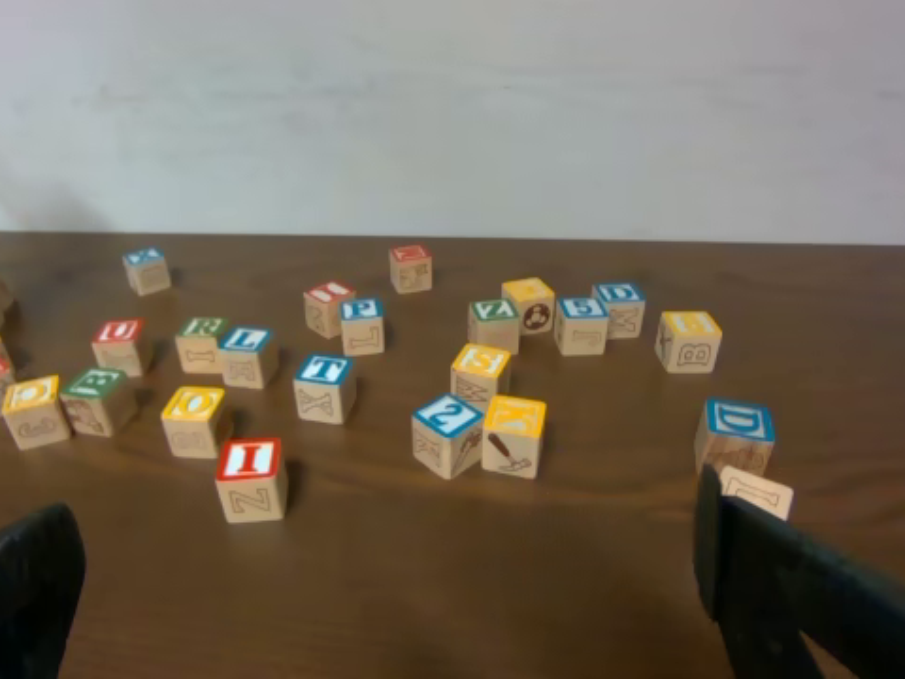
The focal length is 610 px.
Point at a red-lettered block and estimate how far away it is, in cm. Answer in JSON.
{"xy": [119, 342], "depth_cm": 41.4}
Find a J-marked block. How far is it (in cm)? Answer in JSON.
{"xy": [736, 434], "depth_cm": 30.9}
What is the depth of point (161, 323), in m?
0.498
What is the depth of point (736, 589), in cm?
8.6
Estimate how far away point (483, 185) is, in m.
0.583
